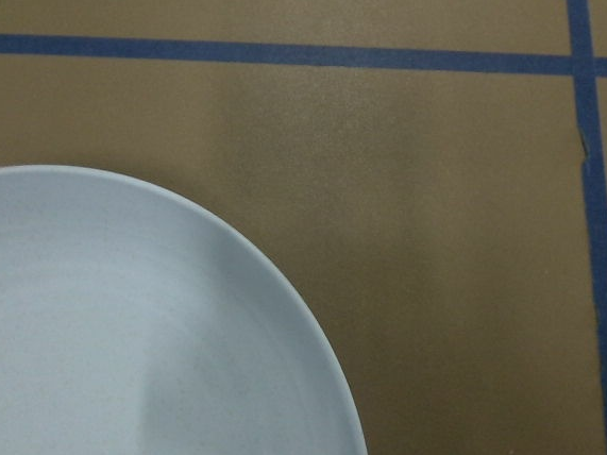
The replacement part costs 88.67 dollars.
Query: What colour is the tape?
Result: The tape is blue.
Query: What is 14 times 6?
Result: 14 times 6 is 84.
Query: Camera distance of the blue plate near (132,343), in cm? No need to be exact. Leave out the unit.
Result: 18
Query: How far away does the spot at (364,138) sit from the point where this was shot, in cm? No need to be exact. Leave out the unit.
Result: 21
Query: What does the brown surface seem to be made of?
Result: It seems to be made of cardboard or brown paper.
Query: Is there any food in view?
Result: No, there is no food in view.
Query: Checking: how far is the spot at (195,331) from my camera right now, in cm? No need to be exact. Leave out the unit.
Result: 18
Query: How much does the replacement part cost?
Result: 88.67 dollars
